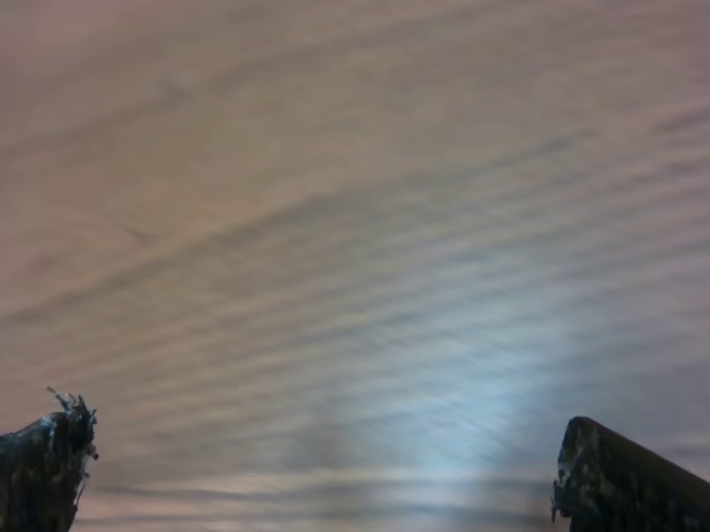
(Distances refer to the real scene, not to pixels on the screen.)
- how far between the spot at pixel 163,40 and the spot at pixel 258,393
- 23.9 centimeters.
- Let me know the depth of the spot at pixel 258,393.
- 19.9 centimeters.
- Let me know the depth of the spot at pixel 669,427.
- 15.9 centimeters.
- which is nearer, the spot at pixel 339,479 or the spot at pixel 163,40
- The spot at pixel 339,479.
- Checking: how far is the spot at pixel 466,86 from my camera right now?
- 22.7 centimeters.
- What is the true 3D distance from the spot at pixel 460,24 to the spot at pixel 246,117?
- 12.0 centimeters.
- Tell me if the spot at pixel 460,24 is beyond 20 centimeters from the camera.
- Yep.
